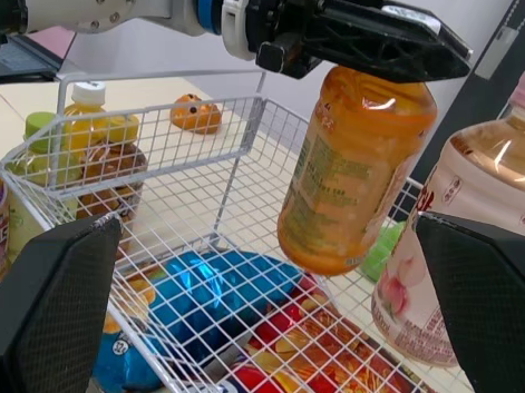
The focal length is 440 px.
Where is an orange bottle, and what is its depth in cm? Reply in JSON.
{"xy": [370, 125], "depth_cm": 19.3}
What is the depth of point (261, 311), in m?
0.331
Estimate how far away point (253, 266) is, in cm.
34.5
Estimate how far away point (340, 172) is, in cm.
21.2
